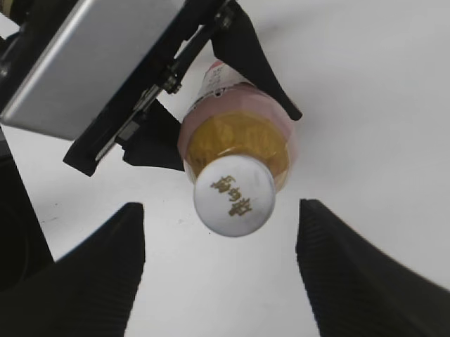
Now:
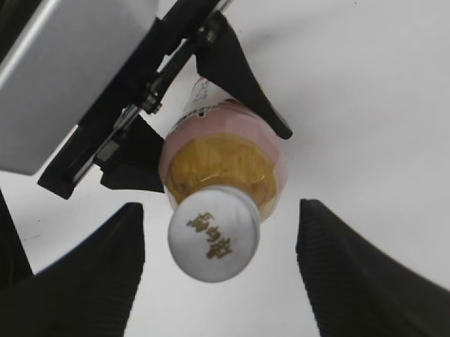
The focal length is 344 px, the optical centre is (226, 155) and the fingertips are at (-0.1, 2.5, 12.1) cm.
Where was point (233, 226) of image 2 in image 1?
[252, 187]
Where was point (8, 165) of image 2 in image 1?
[54, 131]
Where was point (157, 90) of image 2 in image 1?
[176, 72]
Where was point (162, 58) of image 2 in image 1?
[181, 43]
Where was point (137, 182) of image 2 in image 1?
[156, 160]
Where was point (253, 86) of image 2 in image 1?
[265, 67]
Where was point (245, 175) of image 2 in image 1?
[260, 149]
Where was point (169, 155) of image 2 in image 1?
[188, 131]
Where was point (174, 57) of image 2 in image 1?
[192, 42]
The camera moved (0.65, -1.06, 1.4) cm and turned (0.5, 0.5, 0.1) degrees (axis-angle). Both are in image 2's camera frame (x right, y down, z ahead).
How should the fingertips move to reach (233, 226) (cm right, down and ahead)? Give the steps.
Same point in image 1: (252, 187)
Lens distortion: small
Corrected for the turn = (252, 187) rotated by (-0.5, -0.5, -0.1) degrees = (249, 190)
Disparity in y = 190 - 226 = -36 px
Pixels from centre = 190 - 155 = 35 px
Depth = (focal length * move down - pixels from centre * move ahead) / disparity = (344 * (-1.06) - 35 * 1.4) / (-36) = (-364.64 - 49) / (-36) = -413.64 / (-36) = 11.5 cm
Right of the camera = (x - centre x) * depth / focal length = (233 - 226) * 11.5 / 344 = 0.2 cm
Down from the camera = (y - centre y) * depth / focal length = (226 - 155) * 11.5 / 344 = 2.4 cm
From the fingertips = (right, down, depth) - fingertips = (0.2, 2.4, 11.5) - (-0.1, 2.5, 12.1) = (0.3, -0.1, -0.6) cm
Is that point where the fingertips would close? yes
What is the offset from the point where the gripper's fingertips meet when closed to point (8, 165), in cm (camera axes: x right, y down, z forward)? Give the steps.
Same point in image 1: (54, 131)
Lens distortion: small
Corrected for the turn = (54, 131) rotated by (-0.5, -0.5, -0.1) degrees = (50, 134)
Disparity in x = 50 - 8 = 42 px
Pixels from centre = 50 - 226 = -176 px
Depth = (focal length * move right - pixels from centre * move ahead) / disparity = (344 * 0.65 - (-176) * 1.4) / 42 = (223.6 - (-246.4)) / 42 = 470 / 42 = 11.2 cm
Right of the camera = (x - centre x) * depth / focal length = (8 - 226) * 11.2 / 344 = -7.1 cm
Down from the camera = (y - centre y) * depth / focal length = (165 - 155) * 11.2 / 344 = 0.3 cm
From the fingertips = (right, down, depth) - fingertips = (-7.1, 0.3, 11.2) - (-0.1, 2.5, 12.1) = (-7.0, -2.2, -0.9) cm
Is that point where the fingertips would close? no
